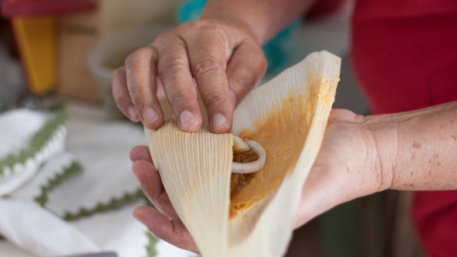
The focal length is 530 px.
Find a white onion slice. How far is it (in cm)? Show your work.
Location: (252, 163)
Edges: (239, 172), (263, 148)
Apparent size = √((263 - 239)² + (172 - 148)²) = 34 px
Physical size ≈ 2.6 cm
Depth = focal length · physical size / apparent size = 530 · 2.6 / 34 = 40.5 cm
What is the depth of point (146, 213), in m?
0.37
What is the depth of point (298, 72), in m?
0.44
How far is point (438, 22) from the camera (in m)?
0.49
